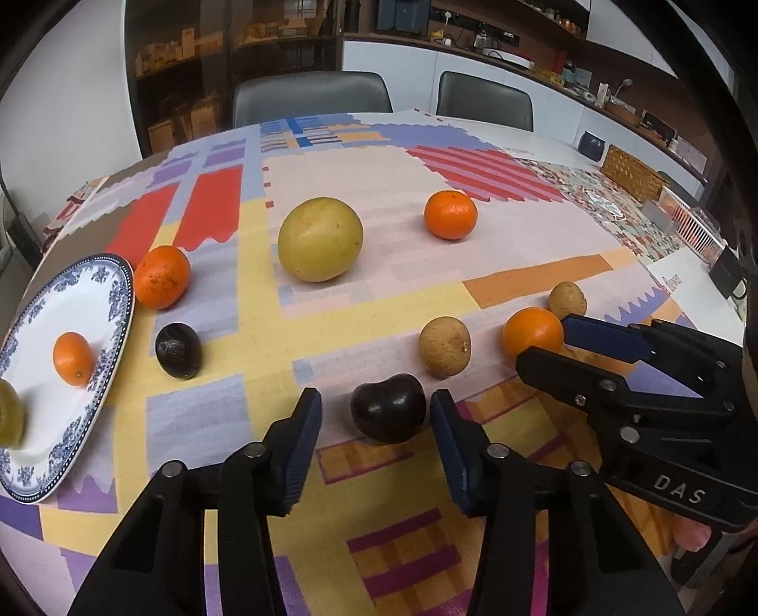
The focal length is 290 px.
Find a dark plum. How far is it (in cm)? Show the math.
Pixel: (389, 406)
Edge pixels: (353, 421), (426, 401)
Size in the image = √((426 − 353)² + (421 − 401)²) = 76 px
Physical size ≈ 2.9 cm
Depth = focal length × physical size / size in the image = 290 × 2.9 / 76 = 11.1 cm
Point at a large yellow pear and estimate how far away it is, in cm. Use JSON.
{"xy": [320, 238], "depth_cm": 14.3}
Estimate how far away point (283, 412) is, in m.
0.121
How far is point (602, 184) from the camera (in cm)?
44.3
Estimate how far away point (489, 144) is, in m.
0.419
